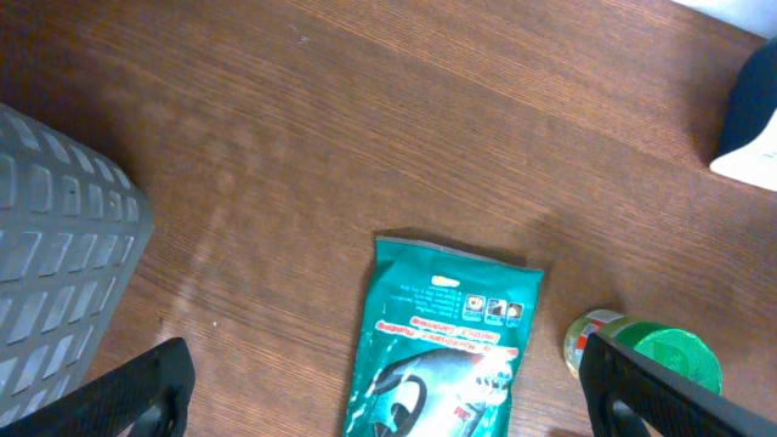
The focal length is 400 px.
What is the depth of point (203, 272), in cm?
32.8
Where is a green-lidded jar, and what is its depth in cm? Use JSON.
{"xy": [673, 346], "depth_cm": 25.7}
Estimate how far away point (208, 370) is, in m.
0.32
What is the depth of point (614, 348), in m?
0.09
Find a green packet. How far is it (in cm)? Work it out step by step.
Location: (452, 299)
Endpoints: (361, 334), (518, 363)
Span in pixels = √((518 − 361)² + (363 − 334)²) = 160 px
Actual span ≈ 12.8 cm
Depth = focal length × actual span ÷ span in pixels = 400 × 12.8 ÷ 160 = 32.0 cm
